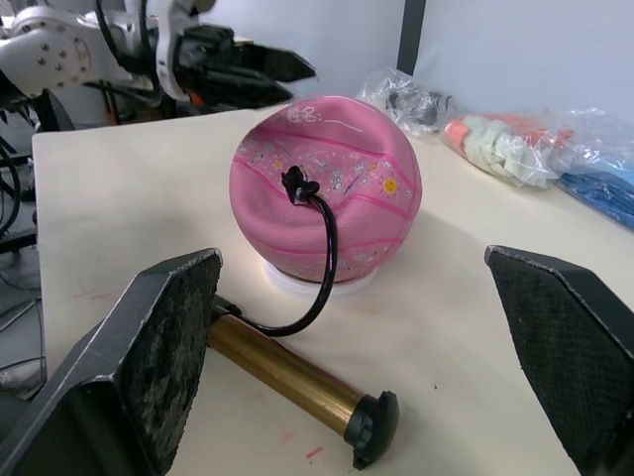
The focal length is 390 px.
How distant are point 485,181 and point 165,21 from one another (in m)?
0.47

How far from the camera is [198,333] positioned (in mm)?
84

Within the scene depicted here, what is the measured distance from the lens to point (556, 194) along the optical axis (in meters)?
0.55

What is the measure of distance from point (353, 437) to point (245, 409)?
0.07 metres

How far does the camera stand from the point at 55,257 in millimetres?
381

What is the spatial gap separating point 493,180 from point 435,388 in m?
0.40

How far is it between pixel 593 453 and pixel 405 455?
0.20 m

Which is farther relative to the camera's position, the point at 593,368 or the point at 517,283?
the point at 517,283

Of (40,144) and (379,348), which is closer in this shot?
(379,348)

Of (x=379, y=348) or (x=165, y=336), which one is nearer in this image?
(x=165, y=336)

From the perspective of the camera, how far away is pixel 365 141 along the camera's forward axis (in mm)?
313

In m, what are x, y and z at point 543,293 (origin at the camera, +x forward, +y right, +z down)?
(0.078, 0.046, 0.012)

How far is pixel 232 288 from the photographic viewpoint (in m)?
0.35

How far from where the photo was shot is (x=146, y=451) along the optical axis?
6.1 cm

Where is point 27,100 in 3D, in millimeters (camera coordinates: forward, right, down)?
(311, -236, -109)

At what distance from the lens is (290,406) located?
25.9 centimetres

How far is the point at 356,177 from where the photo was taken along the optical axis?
0.976 ft

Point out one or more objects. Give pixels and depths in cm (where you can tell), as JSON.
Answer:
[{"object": "black fitting", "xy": [295, 183], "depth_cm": 31.1}, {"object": "white ring", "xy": [314, 288]}]
